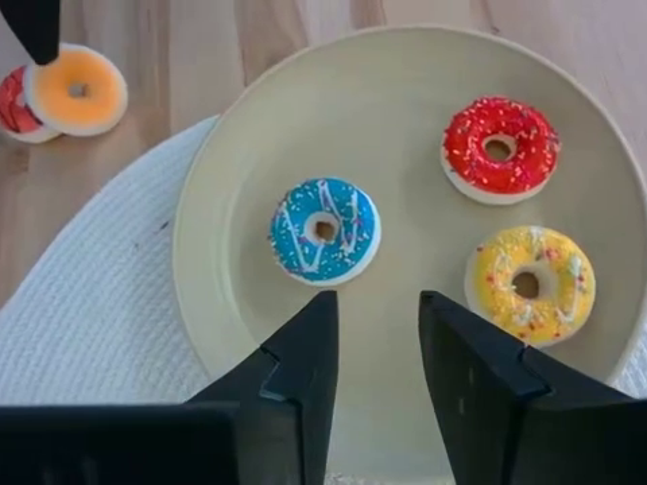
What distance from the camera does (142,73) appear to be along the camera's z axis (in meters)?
0.271

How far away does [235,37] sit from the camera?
0.868 feet

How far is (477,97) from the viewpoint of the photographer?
0.673 ft

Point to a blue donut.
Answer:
[325,231]

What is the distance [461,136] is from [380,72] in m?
0.058

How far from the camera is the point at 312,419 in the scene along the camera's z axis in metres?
0.064

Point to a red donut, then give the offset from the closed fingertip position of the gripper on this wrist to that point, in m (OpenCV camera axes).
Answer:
[500, 148], offset (0.064, -0.061, 0.085)

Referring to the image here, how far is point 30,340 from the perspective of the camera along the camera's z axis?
229mm

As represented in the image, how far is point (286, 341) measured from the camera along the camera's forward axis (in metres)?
0.078

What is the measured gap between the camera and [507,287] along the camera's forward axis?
16.9cm

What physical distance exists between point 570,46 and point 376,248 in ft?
0.483

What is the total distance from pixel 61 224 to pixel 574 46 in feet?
0.951

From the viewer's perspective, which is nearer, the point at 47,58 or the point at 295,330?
the point at 295,330

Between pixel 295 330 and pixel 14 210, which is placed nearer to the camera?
pixel 295 330

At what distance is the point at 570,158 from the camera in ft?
0.602

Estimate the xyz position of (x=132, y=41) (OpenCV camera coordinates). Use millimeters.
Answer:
(-119, -126, 281)

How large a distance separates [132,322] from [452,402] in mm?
179

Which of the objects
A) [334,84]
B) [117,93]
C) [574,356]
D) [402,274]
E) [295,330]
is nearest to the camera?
[295,330]

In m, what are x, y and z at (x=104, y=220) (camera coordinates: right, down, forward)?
(-0.117, -0.012, 0.241)

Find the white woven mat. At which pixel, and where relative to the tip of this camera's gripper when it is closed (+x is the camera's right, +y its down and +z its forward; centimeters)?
[77,310], offset (-14.1, 1.6, 12.0)

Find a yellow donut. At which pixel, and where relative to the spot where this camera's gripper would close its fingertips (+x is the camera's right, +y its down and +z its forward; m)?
(530, 284), offset (0.068, -0.001, 0.067)

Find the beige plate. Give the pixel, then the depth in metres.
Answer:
(618, 175), 0.171 metres
